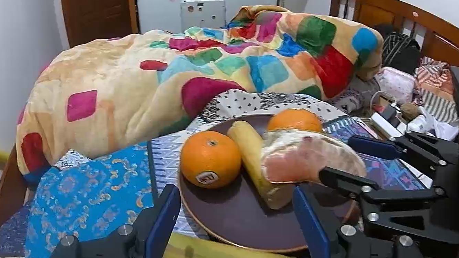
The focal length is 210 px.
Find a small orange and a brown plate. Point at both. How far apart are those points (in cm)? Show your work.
Small orange: at (211, 158), depth ≈ 19.3 cm
Brown plate: at (233, 214), depth ≈ 19.5 cm
Gap across the image ≈ 5.9 cm
Depth gap = 19.5 - 19.3 = 0.2 cm
Straight-line distance = sqrt(gap across the image^2 + depth gap^2) = sqrt(5.9^2 + 0.2^2) = 5.9 cm
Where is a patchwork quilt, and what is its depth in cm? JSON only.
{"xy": [103, 97], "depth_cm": 43.3}
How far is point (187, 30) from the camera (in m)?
0.988
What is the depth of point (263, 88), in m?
0.556
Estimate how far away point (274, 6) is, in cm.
95.6
